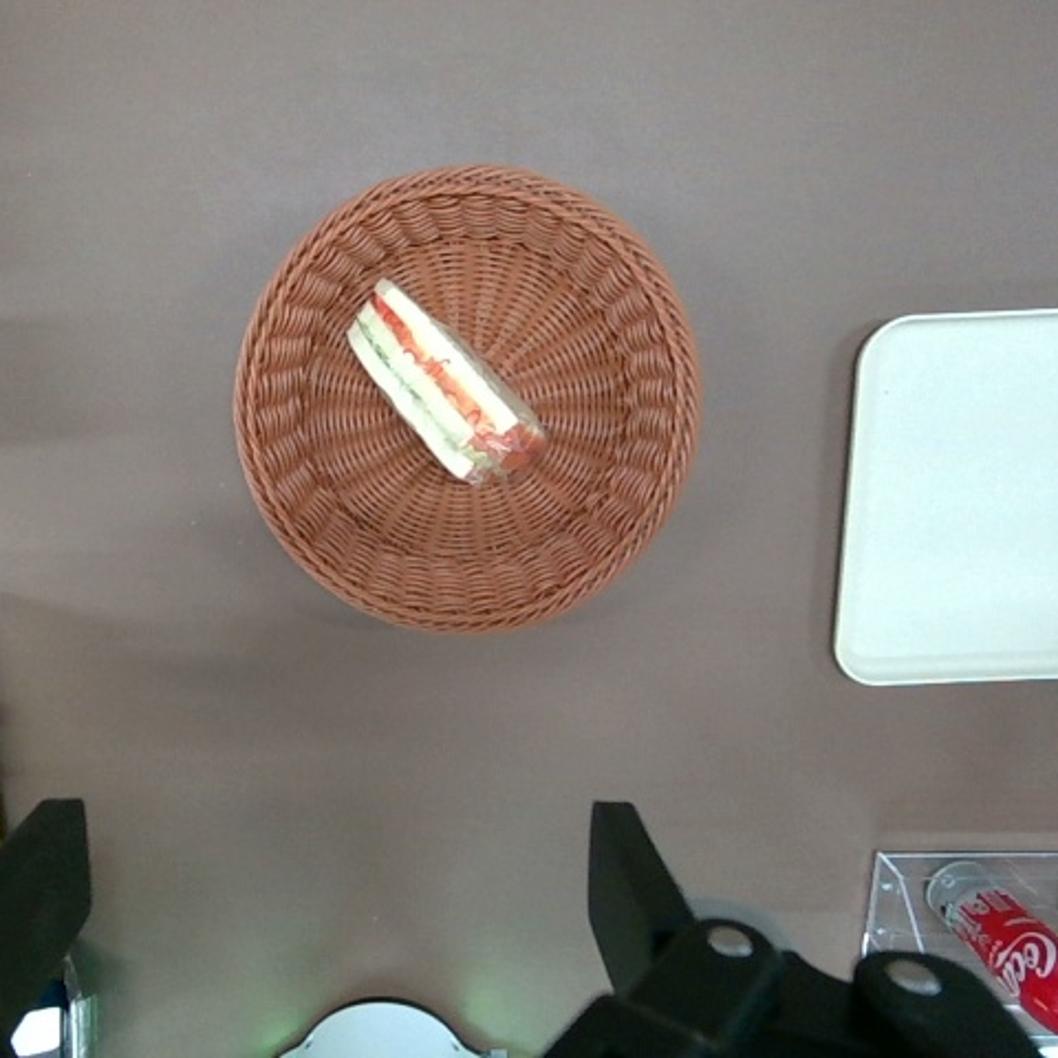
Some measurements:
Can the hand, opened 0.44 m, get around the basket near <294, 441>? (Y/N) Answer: Y.
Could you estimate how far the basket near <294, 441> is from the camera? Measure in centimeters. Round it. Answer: 58 cm.
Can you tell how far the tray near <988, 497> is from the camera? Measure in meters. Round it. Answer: 0.60 m.
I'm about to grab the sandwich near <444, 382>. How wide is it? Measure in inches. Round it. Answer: 2 in.
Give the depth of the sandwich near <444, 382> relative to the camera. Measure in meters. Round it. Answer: 0.49 m.
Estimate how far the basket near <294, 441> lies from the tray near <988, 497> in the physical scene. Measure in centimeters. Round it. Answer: 49 cm.
